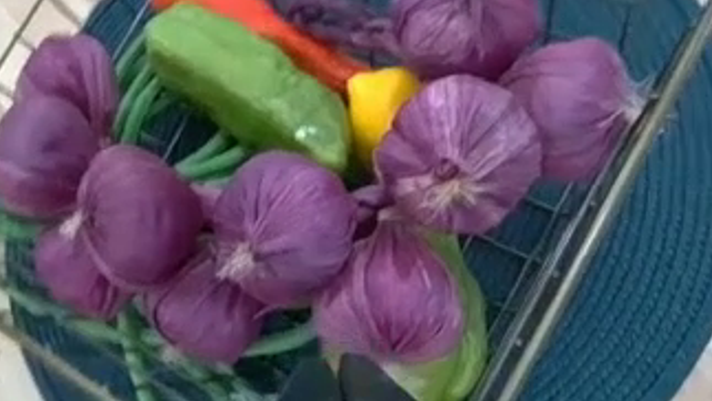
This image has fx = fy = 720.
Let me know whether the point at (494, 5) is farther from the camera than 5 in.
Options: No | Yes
Yes
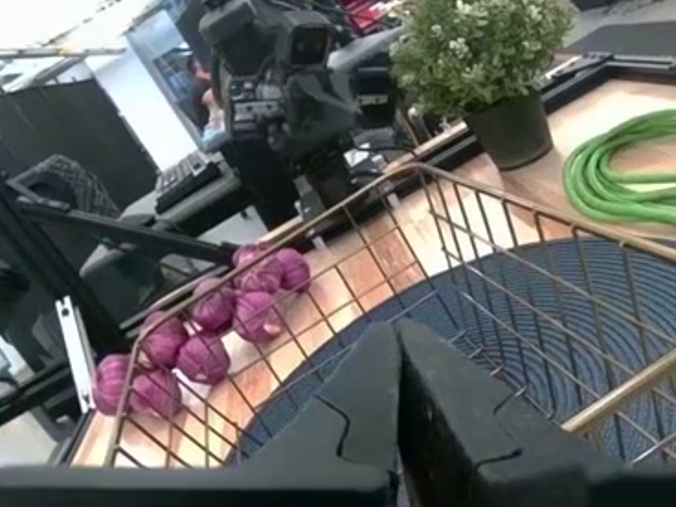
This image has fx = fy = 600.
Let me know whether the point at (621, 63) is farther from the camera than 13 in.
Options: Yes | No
Yes
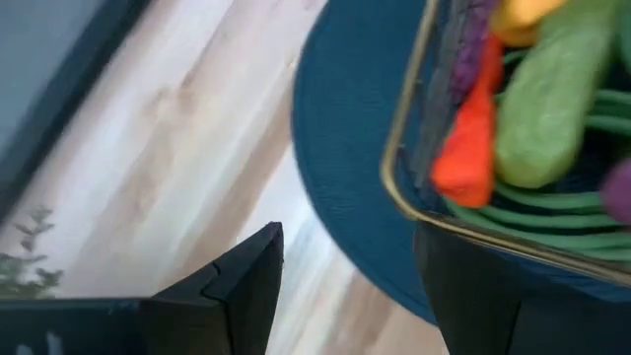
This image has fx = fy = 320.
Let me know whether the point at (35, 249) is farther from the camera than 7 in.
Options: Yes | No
Yes
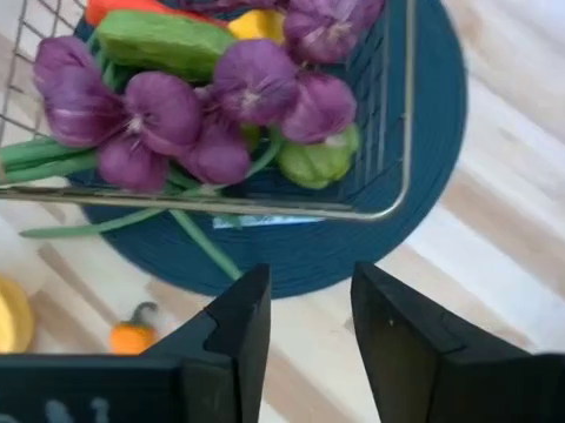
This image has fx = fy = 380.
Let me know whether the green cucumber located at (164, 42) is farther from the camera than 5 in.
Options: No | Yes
Yes
